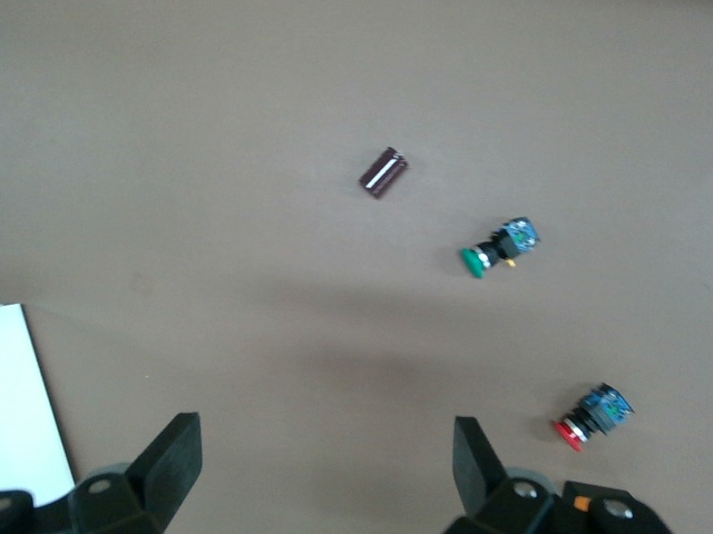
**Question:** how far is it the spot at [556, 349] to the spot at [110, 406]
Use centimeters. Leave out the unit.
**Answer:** 55

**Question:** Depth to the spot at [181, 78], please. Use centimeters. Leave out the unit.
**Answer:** 50

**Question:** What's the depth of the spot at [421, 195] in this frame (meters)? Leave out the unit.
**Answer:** 0.49

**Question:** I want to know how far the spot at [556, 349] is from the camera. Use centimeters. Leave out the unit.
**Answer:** 50

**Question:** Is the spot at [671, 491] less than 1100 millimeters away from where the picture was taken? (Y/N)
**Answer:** Y

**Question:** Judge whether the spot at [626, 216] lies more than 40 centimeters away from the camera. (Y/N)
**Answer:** Y

